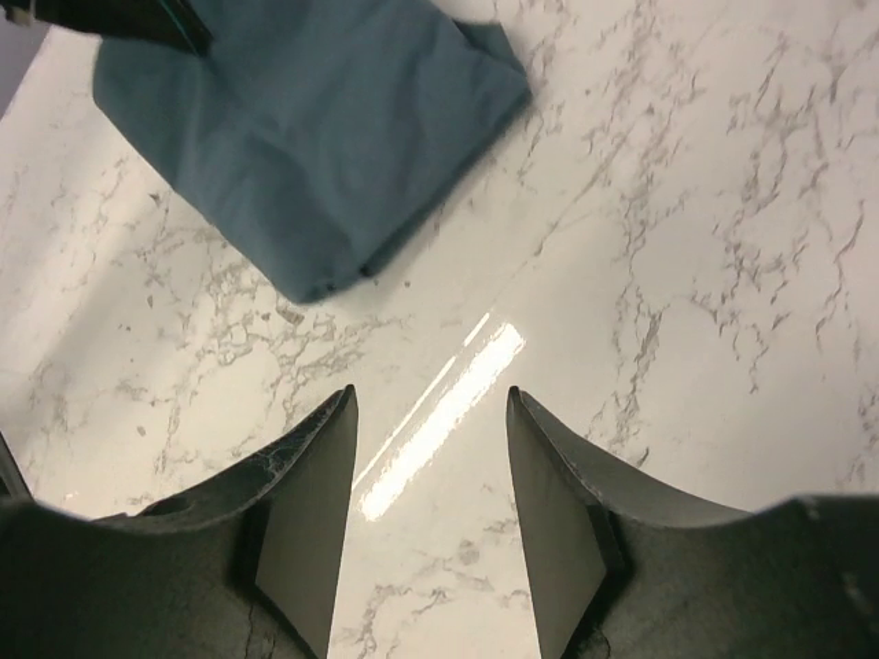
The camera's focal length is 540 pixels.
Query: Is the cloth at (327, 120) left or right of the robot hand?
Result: Left
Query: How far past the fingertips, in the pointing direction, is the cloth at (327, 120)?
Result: Approximately 23.3 centimeters
